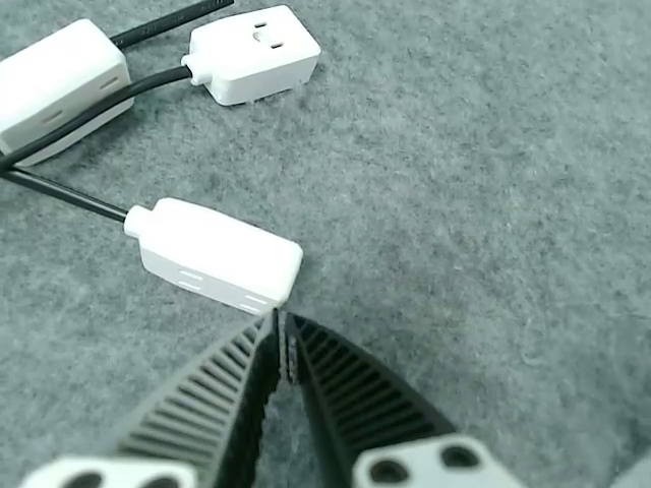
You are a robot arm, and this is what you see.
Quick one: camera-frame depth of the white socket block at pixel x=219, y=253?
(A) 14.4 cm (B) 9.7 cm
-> A
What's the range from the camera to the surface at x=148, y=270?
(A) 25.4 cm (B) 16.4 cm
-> B
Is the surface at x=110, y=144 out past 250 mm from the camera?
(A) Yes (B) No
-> B
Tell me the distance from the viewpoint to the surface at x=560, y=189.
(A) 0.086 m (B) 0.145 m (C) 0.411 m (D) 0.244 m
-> D
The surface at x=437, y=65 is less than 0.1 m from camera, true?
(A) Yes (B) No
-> B
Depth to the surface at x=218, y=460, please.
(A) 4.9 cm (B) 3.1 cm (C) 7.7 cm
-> C
